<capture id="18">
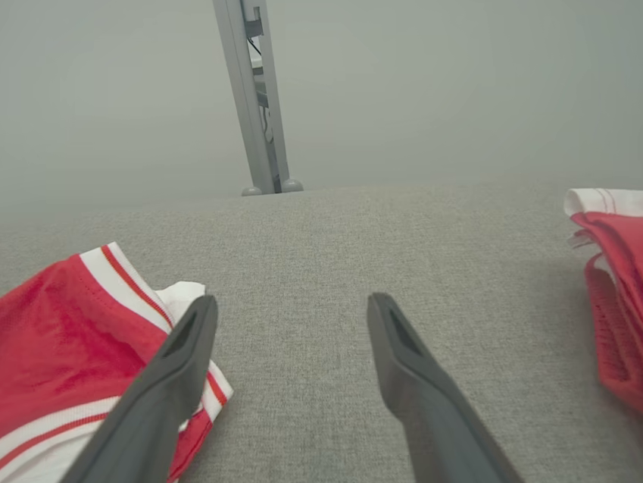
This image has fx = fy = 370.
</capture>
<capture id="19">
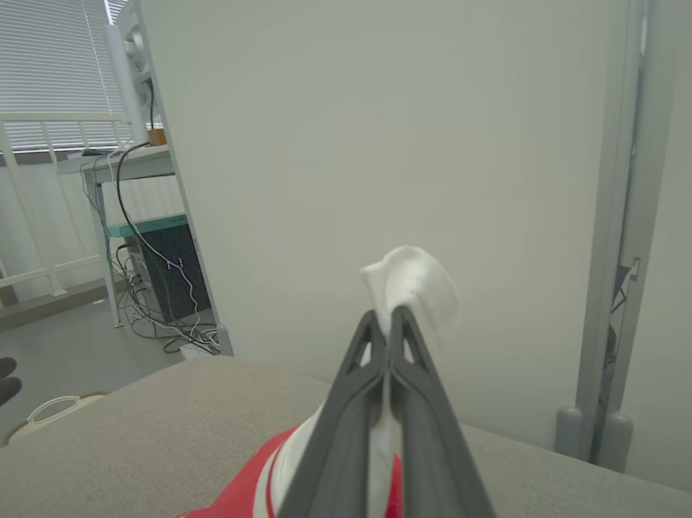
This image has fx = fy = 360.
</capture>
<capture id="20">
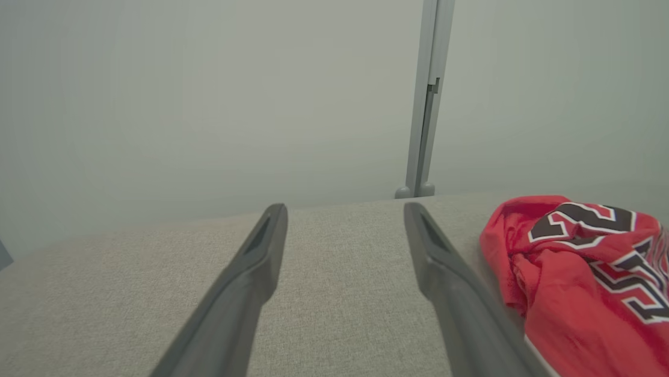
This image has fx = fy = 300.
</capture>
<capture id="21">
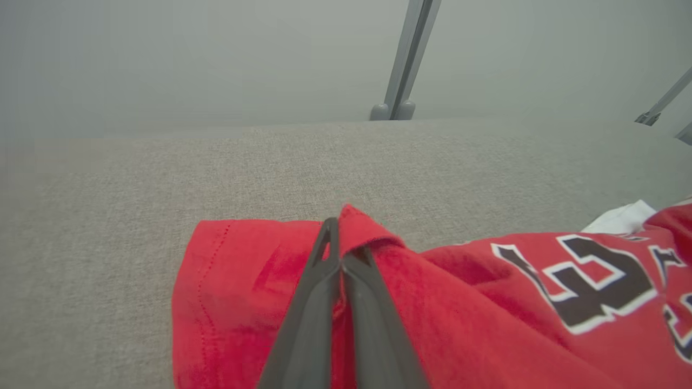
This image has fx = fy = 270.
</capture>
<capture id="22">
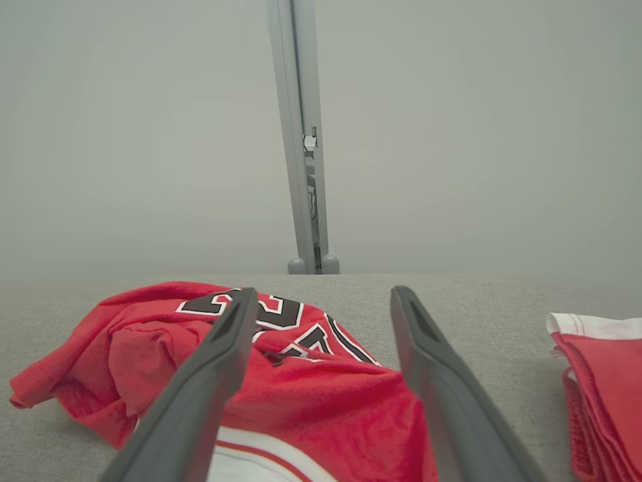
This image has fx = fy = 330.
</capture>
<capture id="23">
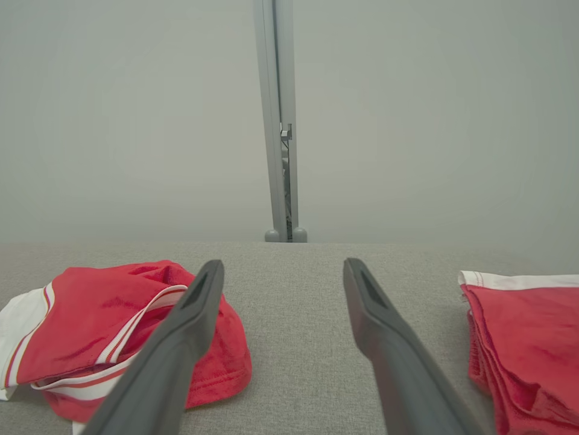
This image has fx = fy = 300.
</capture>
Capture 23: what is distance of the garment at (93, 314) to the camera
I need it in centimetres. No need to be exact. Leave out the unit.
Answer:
25
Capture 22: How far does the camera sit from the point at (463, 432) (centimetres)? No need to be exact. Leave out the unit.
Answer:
6
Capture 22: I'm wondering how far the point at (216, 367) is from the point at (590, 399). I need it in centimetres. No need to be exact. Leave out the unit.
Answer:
20
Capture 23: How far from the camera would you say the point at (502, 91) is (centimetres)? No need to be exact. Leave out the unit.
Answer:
61
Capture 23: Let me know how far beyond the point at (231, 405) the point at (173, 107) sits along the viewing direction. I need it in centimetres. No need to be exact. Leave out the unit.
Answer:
45
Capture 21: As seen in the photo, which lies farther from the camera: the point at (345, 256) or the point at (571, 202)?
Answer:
point at (571, 202)
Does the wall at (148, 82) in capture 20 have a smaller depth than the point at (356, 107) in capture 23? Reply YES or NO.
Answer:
YES
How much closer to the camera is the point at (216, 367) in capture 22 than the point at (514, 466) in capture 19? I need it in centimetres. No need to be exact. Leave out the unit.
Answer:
23
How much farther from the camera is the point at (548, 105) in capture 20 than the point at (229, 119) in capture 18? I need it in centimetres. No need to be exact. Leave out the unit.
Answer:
10
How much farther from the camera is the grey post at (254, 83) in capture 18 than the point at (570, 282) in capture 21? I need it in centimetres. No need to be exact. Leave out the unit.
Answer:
48
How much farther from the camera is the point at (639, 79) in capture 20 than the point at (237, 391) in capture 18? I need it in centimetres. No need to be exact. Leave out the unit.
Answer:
53
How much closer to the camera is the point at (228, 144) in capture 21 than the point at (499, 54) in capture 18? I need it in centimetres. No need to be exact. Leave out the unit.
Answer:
34
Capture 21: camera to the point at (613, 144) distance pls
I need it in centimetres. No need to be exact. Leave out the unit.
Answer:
34
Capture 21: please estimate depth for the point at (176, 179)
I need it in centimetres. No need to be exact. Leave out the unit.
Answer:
19
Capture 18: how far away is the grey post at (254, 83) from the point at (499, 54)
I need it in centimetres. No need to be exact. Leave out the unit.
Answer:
36
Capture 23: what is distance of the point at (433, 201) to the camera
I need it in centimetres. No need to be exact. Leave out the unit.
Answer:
71
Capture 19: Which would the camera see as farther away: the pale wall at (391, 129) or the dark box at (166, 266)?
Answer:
dark box
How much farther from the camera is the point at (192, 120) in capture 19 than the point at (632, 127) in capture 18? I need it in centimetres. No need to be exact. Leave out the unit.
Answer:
31
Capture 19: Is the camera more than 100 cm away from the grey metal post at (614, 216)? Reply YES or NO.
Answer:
NO
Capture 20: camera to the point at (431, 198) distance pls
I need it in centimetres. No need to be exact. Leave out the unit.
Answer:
45
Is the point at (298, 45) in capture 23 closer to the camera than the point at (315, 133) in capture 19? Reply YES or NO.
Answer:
YES
